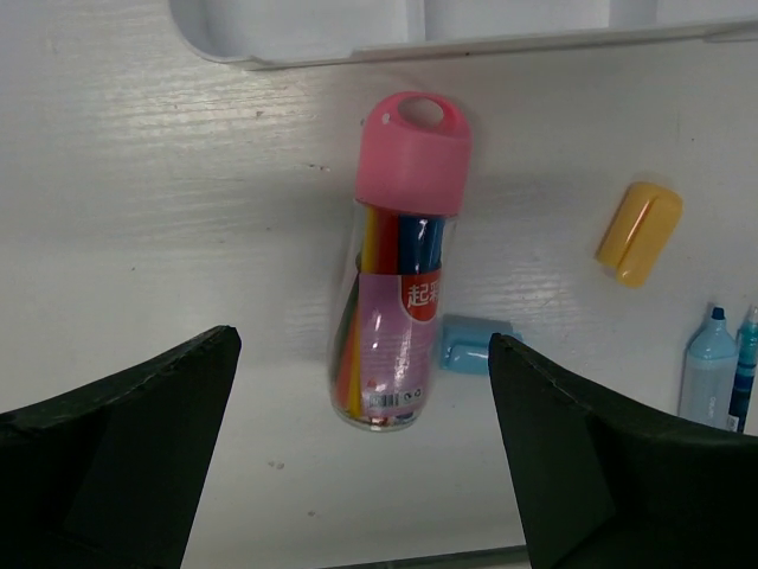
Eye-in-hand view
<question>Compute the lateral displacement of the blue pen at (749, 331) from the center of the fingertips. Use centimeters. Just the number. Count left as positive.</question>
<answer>-19.8</answer>
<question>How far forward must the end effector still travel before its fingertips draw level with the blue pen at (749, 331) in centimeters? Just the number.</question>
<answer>5.5</answer>
